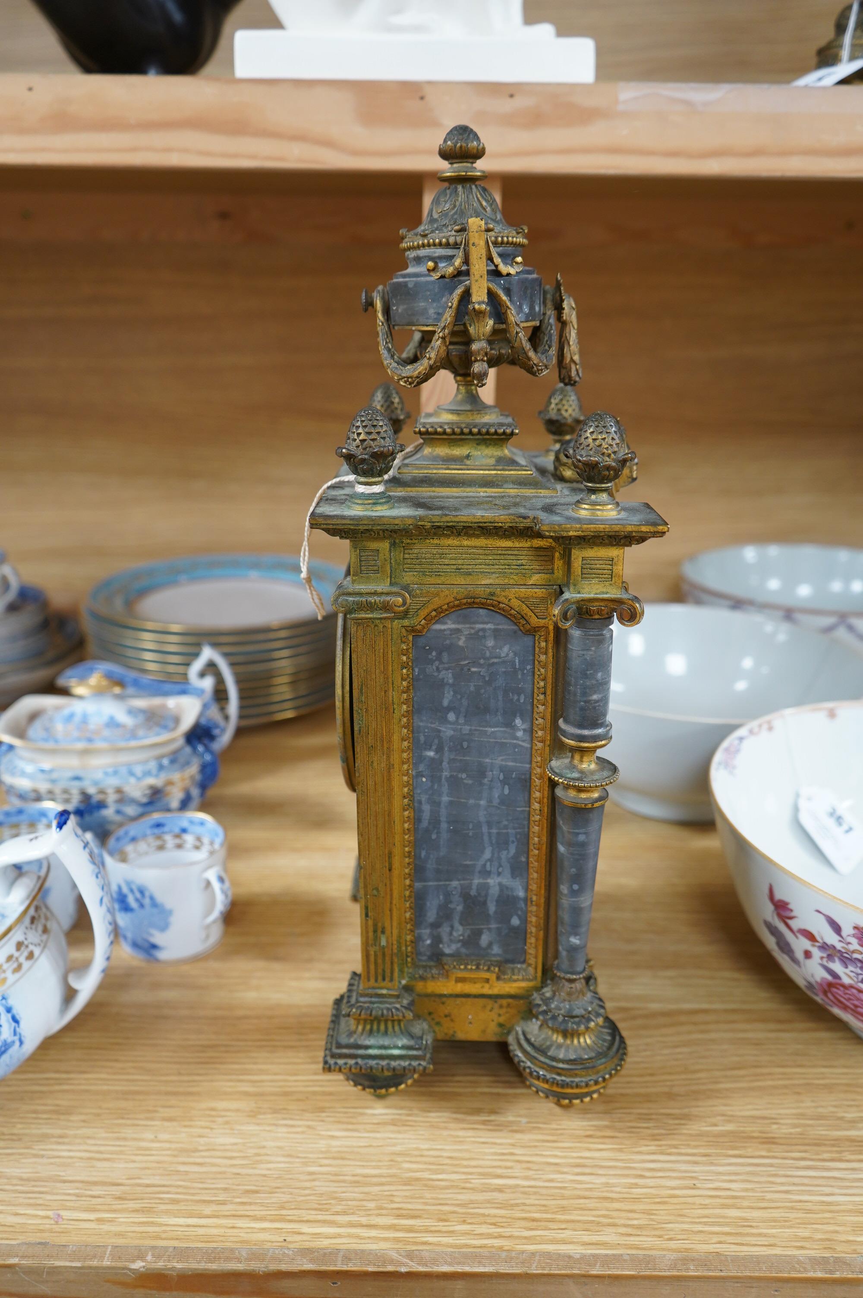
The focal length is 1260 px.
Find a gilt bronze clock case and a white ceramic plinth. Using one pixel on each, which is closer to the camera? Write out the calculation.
Gilt bronze clock case: at (475, 665), depth ≈ 54.7 cm
White ceramic plinth: at (413, 57), depth ≈ 66.9 cm
Depths: 54.7 < 66.9
Closer: gilt bronze clock case
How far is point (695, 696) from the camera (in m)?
0.855
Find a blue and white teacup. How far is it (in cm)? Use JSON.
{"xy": [169, 884], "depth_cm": 63.2}
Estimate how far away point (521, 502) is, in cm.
53.3
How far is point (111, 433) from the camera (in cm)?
100.6
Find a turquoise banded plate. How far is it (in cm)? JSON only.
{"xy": [212, 596], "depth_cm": 96.6}
